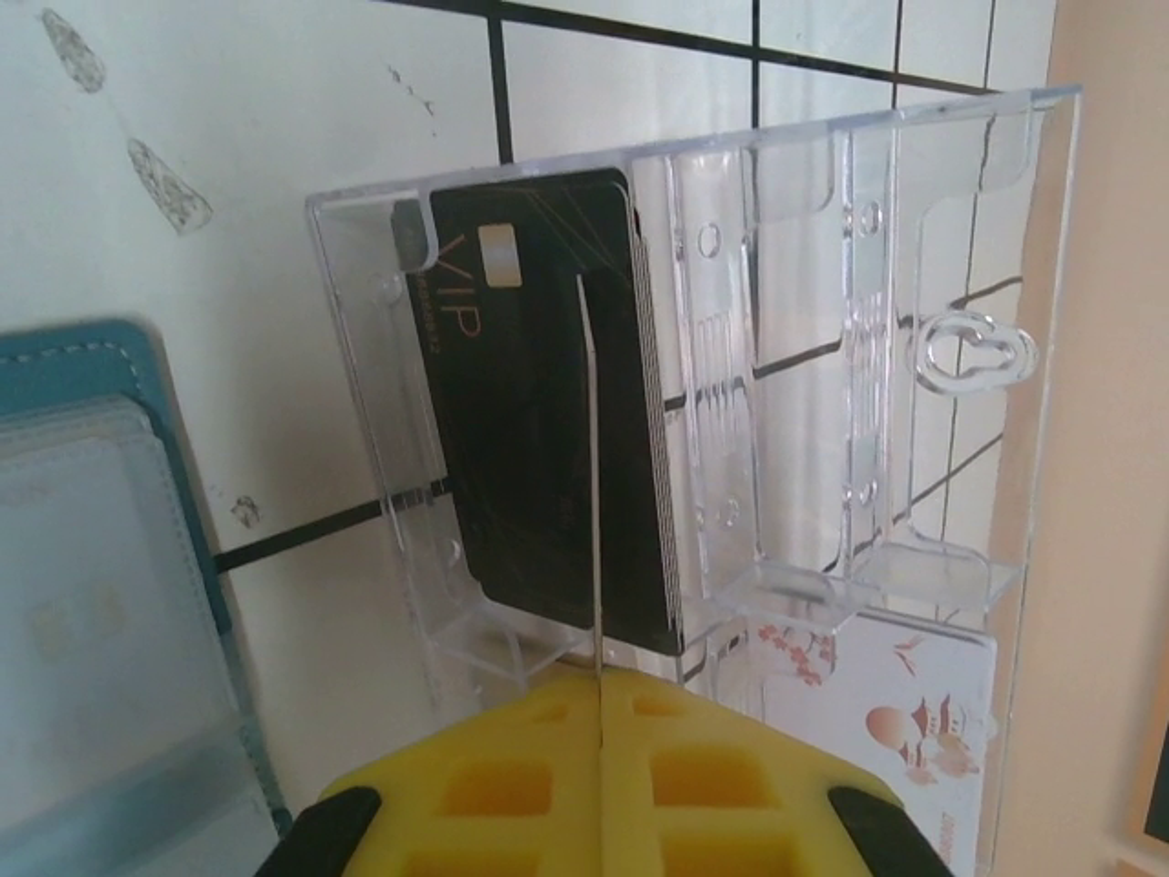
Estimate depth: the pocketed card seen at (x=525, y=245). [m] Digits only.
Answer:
0.124
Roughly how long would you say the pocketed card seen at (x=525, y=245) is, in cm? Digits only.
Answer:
9.0
